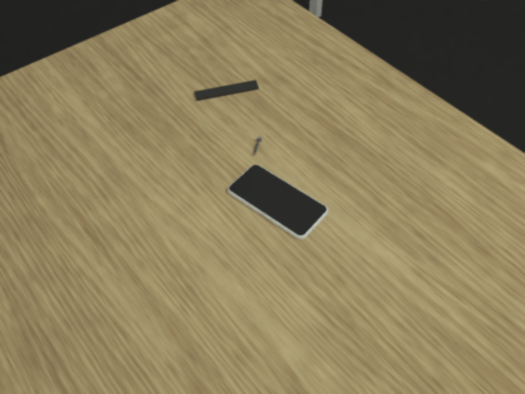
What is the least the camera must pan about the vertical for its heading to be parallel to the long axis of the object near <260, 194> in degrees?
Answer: 50
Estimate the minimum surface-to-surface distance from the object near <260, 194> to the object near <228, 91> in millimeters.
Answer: 180
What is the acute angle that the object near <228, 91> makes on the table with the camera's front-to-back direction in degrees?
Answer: 76
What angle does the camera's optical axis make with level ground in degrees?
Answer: 52
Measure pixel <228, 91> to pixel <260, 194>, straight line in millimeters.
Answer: 247
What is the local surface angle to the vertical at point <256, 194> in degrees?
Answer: 90
